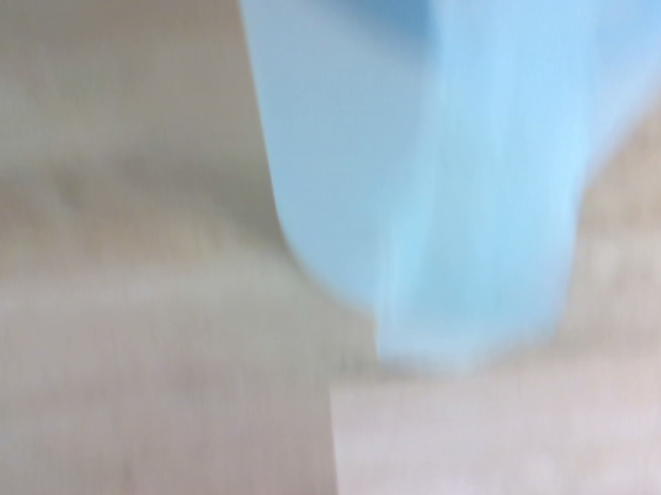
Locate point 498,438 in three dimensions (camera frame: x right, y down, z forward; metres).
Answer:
(0.063, 0.071, 0.311)

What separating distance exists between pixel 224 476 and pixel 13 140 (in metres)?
0.152

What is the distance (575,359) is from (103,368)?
0.581ft

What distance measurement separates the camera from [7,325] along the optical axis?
0.311 metres

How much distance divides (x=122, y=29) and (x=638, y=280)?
23.2cm

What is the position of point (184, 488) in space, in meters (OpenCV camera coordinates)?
(-0.051, 0.084, 0.298)

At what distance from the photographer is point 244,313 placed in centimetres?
31.5

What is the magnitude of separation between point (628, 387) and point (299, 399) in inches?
4.98

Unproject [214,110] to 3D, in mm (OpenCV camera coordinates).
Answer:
(-47, -55, 336)

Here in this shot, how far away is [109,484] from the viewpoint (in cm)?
29.9

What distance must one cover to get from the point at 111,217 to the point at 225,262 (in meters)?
0.047

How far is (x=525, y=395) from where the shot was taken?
0.316 metres

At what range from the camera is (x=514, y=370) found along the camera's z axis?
318 millimetres

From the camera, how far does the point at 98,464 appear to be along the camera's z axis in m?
0.301

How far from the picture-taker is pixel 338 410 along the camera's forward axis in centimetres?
30.8

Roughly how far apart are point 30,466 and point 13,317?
5.4cm

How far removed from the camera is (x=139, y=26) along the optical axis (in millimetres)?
343

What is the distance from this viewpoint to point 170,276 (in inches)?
12.49
